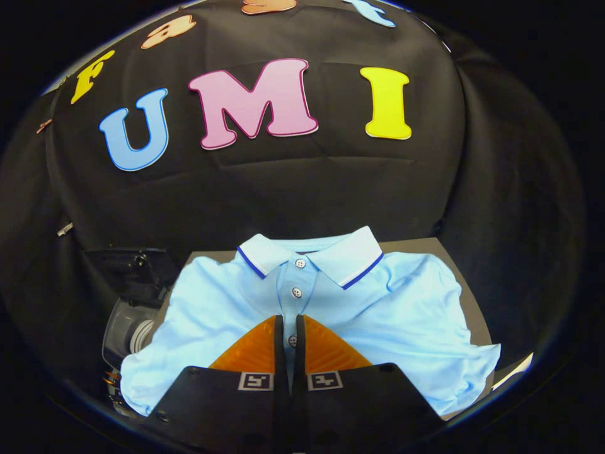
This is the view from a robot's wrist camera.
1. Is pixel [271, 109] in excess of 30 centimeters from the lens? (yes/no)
yes
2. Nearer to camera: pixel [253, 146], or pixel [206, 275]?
pixel [206, 275]
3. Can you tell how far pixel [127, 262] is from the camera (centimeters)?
32.0
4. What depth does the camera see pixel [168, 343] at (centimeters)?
12.5
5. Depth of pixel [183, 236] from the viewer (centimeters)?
69.1
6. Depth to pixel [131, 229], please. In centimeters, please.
63.7
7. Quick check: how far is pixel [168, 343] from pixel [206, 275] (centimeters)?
10.3
